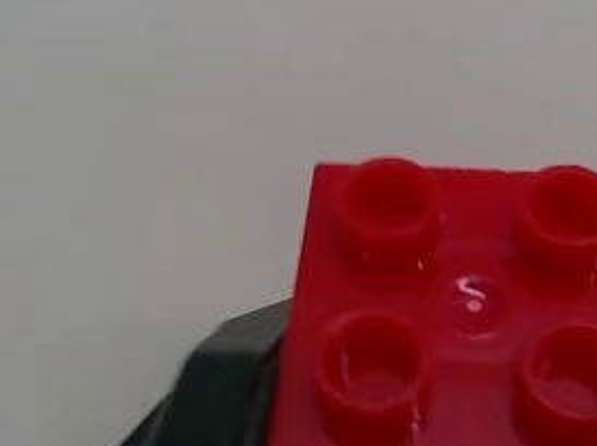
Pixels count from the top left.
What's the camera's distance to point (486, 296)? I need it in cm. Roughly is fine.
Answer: around 8 cm
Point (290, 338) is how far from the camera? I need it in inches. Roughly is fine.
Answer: around 3 in
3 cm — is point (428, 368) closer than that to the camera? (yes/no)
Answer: no
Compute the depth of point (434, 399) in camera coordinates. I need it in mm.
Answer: around 72 mm
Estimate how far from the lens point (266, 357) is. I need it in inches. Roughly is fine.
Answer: around 3 in
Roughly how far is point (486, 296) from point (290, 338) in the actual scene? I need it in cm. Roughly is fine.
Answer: around 2 cm
